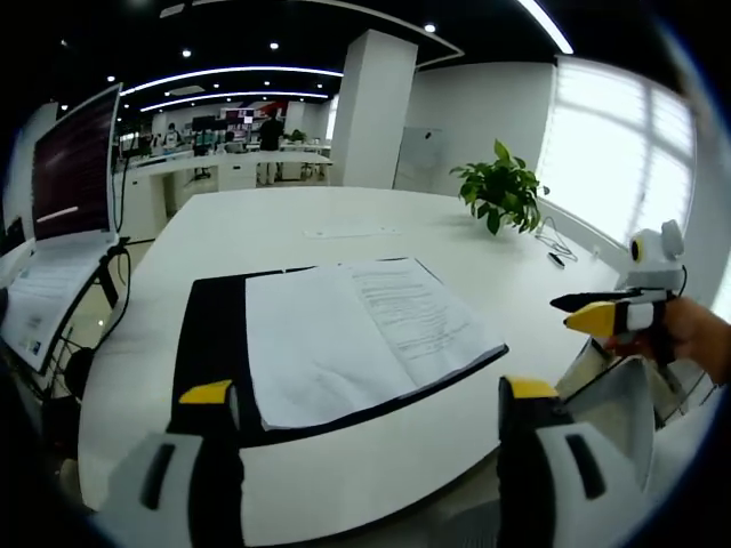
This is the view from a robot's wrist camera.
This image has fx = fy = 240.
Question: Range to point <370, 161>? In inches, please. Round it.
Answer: Close to 111 in.

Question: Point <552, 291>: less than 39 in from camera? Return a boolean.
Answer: true

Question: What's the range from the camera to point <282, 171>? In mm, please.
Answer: Approximately 4396 mm.

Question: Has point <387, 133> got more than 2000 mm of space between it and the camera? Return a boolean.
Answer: true

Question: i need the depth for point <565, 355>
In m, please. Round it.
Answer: 0.33 m or so.

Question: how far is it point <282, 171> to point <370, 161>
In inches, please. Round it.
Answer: approx 97 in

